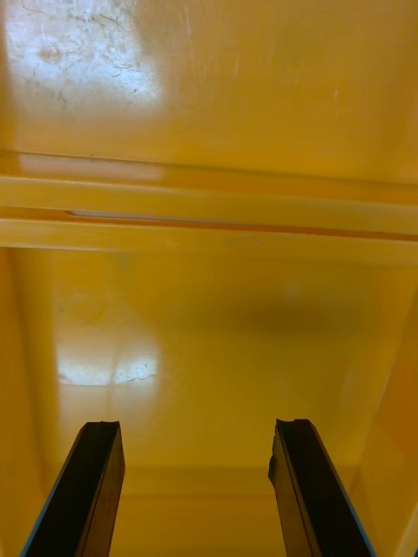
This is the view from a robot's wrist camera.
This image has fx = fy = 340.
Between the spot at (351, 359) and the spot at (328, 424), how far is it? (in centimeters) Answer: About 7.2cm.
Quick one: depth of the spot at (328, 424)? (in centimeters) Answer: 30.8cm from the camera.
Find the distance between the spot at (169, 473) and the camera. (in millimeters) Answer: Its depth is about 319mm.
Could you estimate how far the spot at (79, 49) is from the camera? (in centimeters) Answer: The spot at (79, 49) sits about 19.3cm away.
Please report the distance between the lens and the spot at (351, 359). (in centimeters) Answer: Around 28.2cm.
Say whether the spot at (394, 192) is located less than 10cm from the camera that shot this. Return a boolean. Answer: False
